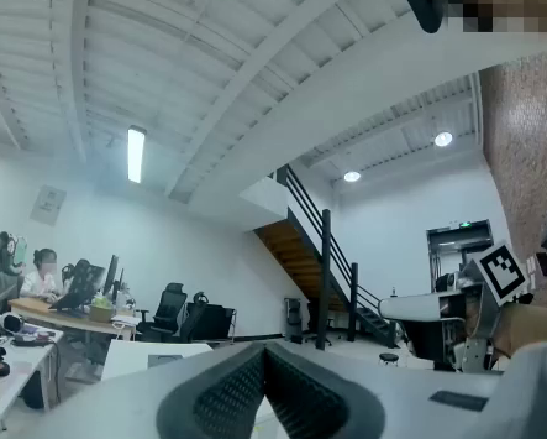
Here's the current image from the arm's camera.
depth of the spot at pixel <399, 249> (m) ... 6.75
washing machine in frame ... no
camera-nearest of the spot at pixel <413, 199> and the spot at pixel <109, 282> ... spot at pixel <109, 282>
